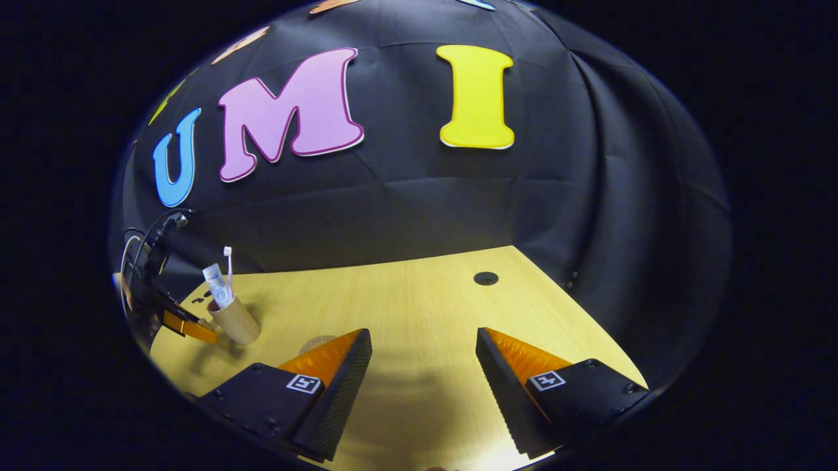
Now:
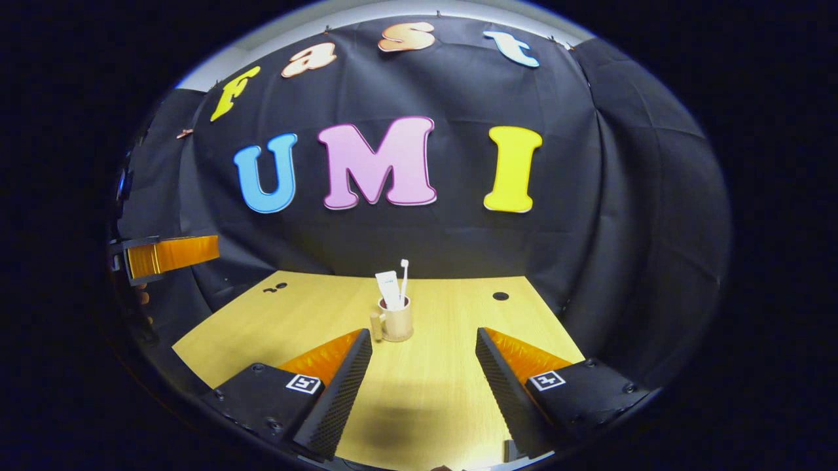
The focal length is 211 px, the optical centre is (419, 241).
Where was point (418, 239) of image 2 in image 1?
[350, 206]
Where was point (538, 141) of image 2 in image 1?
[507, 62]
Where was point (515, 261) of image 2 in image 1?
[498, 227]
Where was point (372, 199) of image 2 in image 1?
[273, 155]
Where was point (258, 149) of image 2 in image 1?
[169, 136]
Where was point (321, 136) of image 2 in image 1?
[221, 100]
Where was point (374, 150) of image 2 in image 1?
[276, 95]
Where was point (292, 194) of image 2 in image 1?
[192, 176]
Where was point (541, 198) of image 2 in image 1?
[525, 131]
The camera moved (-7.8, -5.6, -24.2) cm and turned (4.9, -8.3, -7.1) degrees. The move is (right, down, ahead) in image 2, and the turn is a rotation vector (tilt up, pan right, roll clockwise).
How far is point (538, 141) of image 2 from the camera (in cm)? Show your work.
Same point in image 1: (507, 62)
Lens distortion: too large to triangulate
Estimated depth ≈ 51.3 cm
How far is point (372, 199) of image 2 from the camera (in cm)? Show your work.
Same point in image 1: (273, 155)
Lens distortion: too large to triangulate
Estimated depth ≈ 63.6 cm
